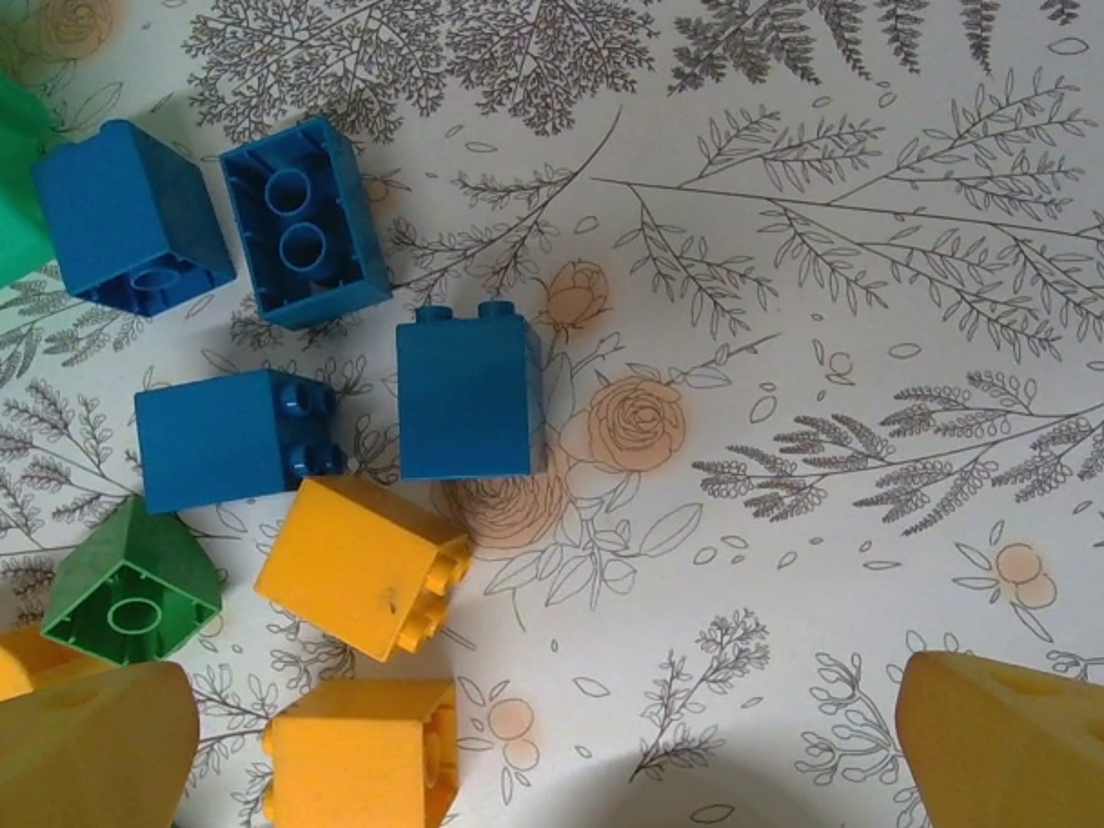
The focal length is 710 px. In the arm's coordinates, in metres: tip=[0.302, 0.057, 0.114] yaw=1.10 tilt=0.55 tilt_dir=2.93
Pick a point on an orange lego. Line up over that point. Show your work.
Orange lego: at (362, 752)
Going straight down, the gripper lands at: (602, 586)
Offset right in the image ≈ -0.056 m
Offset up in the image ≈ -0.035 m
Image right, in the arm's axes = (cos(yaw), sin(yaw)) = (cos(1.10), sin(1.10)) = (0.454, 0.891)
Image up, in the arm's axes = (-sin(yaw), cos(yaw)) = (-0.891, 0.454)
Move = offset right × image right + offset up × image up = -0.056 × (0.454, 0.891) + (-0.035) × (-0.891, 0.454) = (0.006, -0.066) m
Goal = tip + move = (0.302, 0.057) + (0.006, -0.066) = (0.308, -0.009) m
Distance to move = √(0.006² + (-0.066)²) = 0.066 m
Lined up to begin with (within 0.02 m)? 0.066 ≥ 0.02, so no
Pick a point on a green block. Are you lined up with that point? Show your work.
Green block: at (137, 589)
Going straight down, the gripper lands at: (602, 586)
Offset right in the image ≈ -0.124 m
Offset up in the image ≈ 0.002 m
Image right, in the arm's axes = (cos(yaw), sin(yaw)) = (cos(1.10), sin(1.10)) = (0.454, 0.891)
Image up, in the arm's axes = (-sin(yaw), cos(yaw)) = (-0.891, 0.454)
Move = offset right × image right + offset up × image up = -0.124 × (0.454, 0.891) + 0.002 × (-0.891, 0.454) = (-0.058, -0.110) m
Goal = tip + move = (0.302, 0.057) + (-0.058, -0.110) = (0.244, -0.053) m
Distance to move = √((-0.058)² + (-0.110)²) = 0.124 m
Lined up (within 0.02 m)? 0.124 ≥ 0.02, so no
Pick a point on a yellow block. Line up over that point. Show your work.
Yellow block: at (362, 561)
Going straight down, the gripper lands at: (602, 586)
Offset right in the image ≈ -0.056 m
Offset up in the image ≈ 0.010 m
Image right, in the arm's axes = (cos(yaw), sin(yaw)) = (cos(1.10), sin(1.10)) = (0.454, 0.891)
Image up, in the arm's axes = (-sin(yaw), cos(yaw)) = (-0.891, 0.454)
Move = offset right × image right + offset up × image up = -0.056 × (0.454, 0.891) + 0.010 × (-0.891, 0.454) = (-0.034, -0.045) m
Goal = tip + move = (0.302, 0.057) + (-0.034, -0.045) = (0.268, 0.012) m
Distance to move = √((-0.034)² + (-0.045)²) = 0.056 m
Lined up to begin with (within 0.02 m)? 0.056 ≥ 0.02, so no
